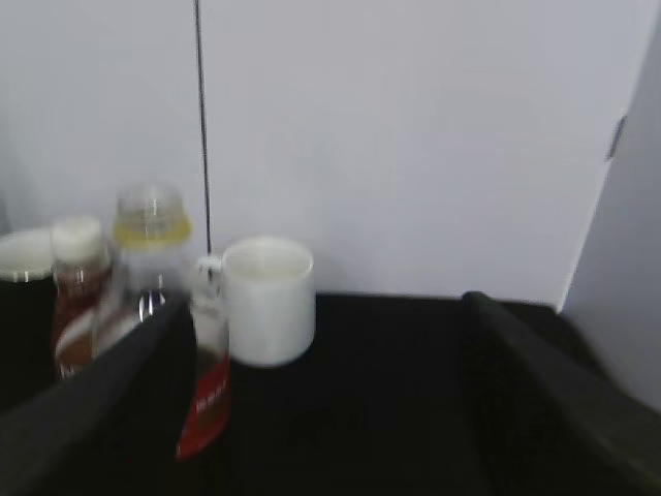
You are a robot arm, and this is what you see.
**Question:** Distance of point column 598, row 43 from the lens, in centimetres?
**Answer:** I'd say 49.4 centimetres.

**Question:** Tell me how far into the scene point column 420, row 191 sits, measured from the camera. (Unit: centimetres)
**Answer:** Its depth is about 57.8 centimetres.

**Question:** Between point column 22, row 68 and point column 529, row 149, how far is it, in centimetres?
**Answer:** They're about 55.0 centimetres apart.

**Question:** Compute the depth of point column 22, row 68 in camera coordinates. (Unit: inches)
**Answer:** The camera is 21.5 inches from point column 22, row 68.

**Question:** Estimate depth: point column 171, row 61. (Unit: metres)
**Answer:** 0.530 metres from the camera.

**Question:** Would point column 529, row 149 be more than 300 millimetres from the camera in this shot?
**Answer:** Yes.

